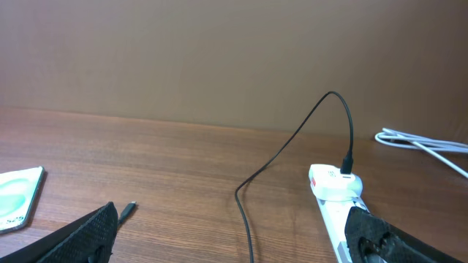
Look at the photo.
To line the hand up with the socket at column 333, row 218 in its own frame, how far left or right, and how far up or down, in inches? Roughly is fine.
right: 5 / down: 7

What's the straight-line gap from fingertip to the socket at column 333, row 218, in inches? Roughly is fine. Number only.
11

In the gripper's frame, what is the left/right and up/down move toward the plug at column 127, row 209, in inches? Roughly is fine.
left: 6 / down: 7

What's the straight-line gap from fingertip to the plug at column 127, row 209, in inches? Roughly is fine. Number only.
12

